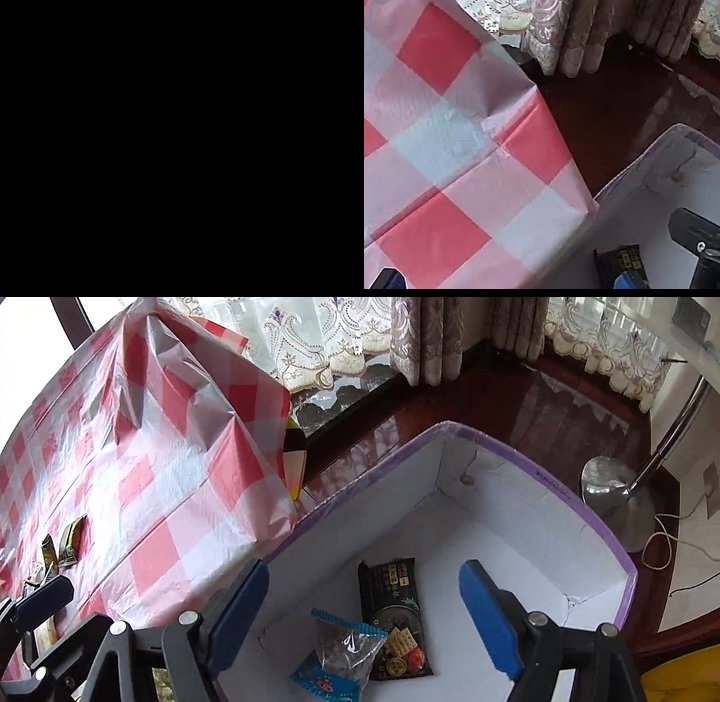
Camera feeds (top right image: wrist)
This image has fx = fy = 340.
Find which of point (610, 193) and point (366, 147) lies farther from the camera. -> point (610, 193)
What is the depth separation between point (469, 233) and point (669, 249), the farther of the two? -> about 18.0 centimeters
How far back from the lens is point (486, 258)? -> about 19.4 centimeters
